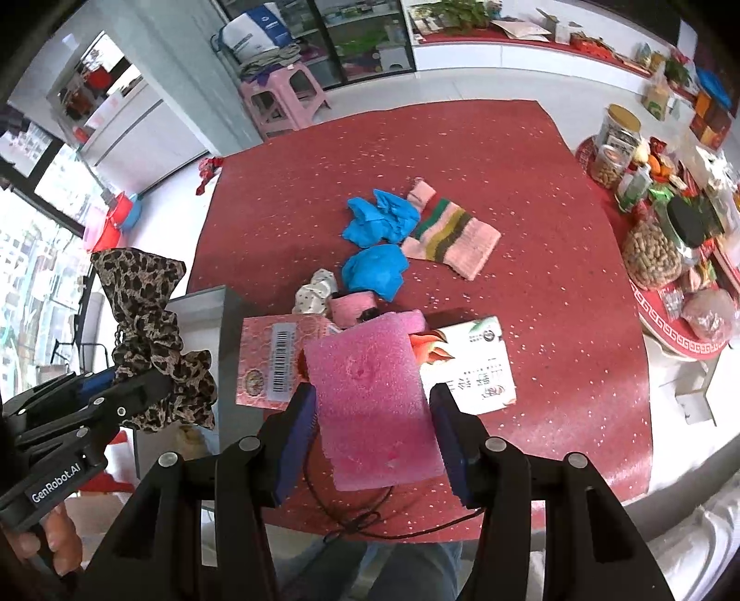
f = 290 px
**depth of the spot at pixel <253, 351>
Give it in centimetres. Return JSON.**
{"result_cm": 21.9}

**How far from the camera would you say the spot at pixel <315, 297> is in centimetres? Return JSON.**
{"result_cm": 33.4}

**How far does the camera sit from the spot at pixel <591, 273> in centimetres? Return JSON.**
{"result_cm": 30.7}

**Give the depth of the spot at pixel <511, 110> relative to the camera. Give it in centimetres. Return JSON.**
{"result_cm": 41.7}

**What is the distance between the camera and the spot at pixel <281, 191> in centimetres? Return JSON.**
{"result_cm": 47.2}

